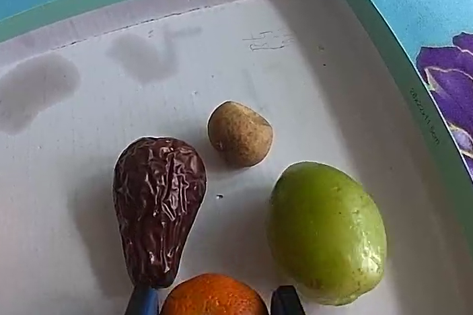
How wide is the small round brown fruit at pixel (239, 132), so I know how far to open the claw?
Around 1 inch.
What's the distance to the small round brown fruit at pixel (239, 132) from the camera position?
Around 6 inches.
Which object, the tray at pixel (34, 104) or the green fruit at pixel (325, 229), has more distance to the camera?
The tray.
